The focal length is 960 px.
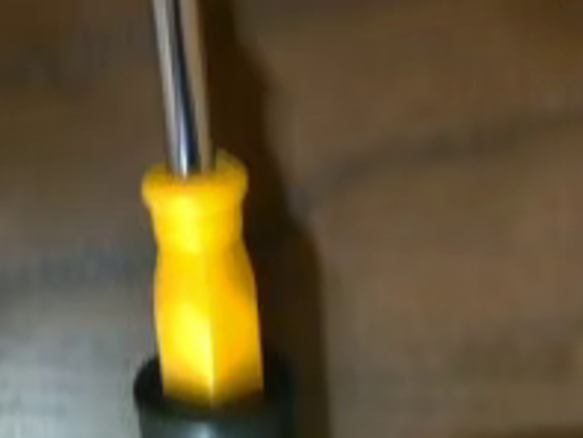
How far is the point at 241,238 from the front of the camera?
0.099 meters

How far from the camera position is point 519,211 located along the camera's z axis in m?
0.109

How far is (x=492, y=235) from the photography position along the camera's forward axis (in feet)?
0.362

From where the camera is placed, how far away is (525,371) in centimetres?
11.8

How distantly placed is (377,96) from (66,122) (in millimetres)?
33

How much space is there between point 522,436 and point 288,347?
31mm

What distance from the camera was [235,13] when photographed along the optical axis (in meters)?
0.098

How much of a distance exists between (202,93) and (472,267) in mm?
37

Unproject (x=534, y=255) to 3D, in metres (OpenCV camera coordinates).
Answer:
(0.026, 0.004, 0.112)

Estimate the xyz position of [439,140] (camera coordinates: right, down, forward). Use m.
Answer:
(0.015, -0.008, 0.105)

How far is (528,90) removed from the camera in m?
0.104

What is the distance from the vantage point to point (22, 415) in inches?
4.53

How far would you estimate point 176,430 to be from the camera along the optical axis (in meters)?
0.100

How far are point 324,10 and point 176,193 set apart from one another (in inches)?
0.94

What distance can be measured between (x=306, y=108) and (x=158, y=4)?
19mm

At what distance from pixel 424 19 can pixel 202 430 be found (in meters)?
0.048

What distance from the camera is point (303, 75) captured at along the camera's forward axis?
3.98 inches

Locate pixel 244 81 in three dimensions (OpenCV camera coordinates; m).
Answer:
(-0.005, -0.014, 0.101)
